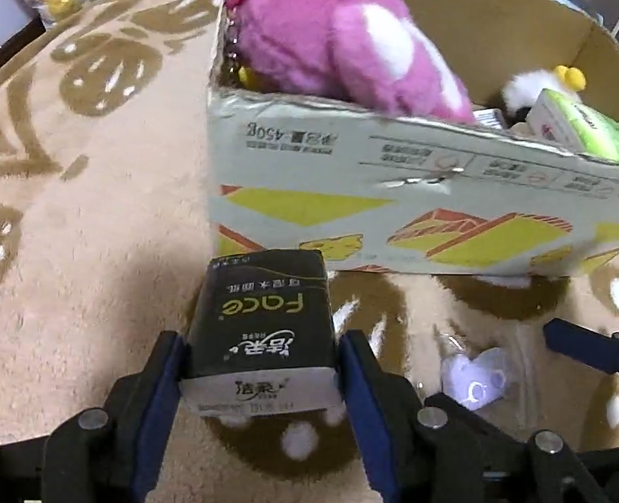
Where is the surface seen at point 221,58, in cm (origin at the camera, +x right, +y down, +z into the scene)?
(-2.3, -5.3, 10.1)

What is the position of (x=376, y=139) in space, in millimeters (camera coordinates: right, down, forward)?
(20, -32, 112)

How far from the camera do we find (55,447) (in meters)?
0.06

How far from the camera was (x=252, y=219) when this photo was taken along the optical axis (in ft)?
0.50

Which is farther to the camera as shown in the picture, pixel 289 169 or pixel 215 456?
pixel 215 456

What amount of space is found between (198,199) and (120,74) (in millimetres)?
146

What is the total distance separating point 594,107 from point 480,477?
267 millimetres

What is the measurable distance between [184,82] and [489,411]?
28.6 centimetres

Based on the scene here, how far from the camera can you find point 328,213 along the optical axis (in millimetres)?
150

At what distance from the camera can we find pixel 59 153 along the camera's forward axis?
0.738 ft

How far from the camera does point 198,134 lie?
0.24 m

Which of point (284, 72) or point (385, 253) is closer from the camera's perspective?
point (284, 72)

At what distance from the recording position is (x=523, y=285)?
8.79 inches

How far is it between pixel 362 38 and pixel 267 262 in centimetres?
7.9

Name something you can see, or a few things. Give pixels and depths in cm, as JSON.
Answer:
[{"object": "rug", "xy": [2, 335], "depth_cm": 16.1}, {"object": "pink plush", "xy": [333, 26], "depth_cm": 8.3}, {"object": "green pack", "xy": [590, 128], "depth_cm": 15.9}, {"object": "cardboard box", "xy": [398, 198], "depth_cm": 14.1}, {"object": "black tissue pack", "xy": [260, 328], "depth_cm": 11.4}]

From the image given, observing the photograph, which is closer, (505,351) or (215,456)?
(215,456)

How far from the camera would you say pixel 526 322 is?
0.696 ft

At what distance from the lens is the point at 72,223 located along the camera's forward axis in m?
0.20
